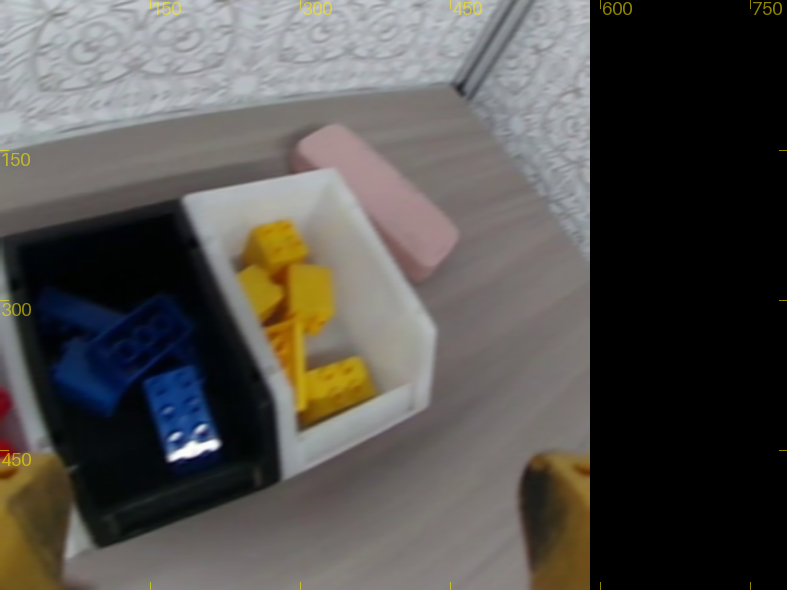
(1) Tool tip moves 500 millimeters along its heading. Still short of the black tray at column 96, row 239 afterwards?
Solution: No
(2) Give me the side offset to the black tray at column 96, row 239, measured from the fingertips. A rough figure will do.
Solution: Left: 116 millimeters
